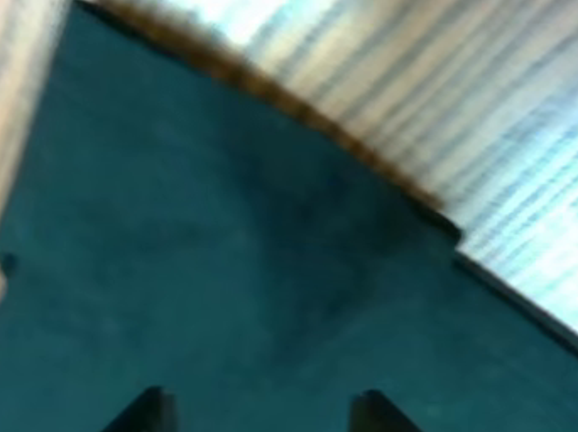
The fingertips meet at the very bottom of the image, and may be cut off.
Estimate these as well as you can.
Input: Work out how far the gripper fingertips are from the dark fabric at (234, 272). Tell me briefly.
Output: Looks like 6.6 cm.
